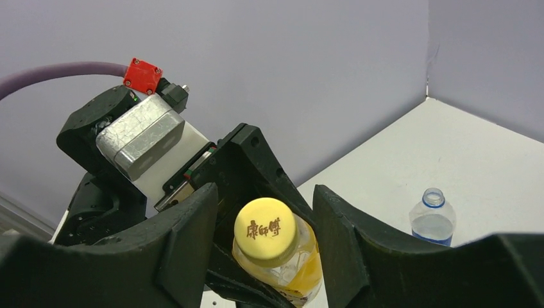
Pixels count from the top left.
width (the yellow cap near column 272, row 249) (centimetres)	3.2
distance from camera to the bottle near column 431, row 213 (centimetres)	42.7
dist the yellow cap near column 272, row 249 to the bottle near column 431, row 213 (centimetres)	38.8
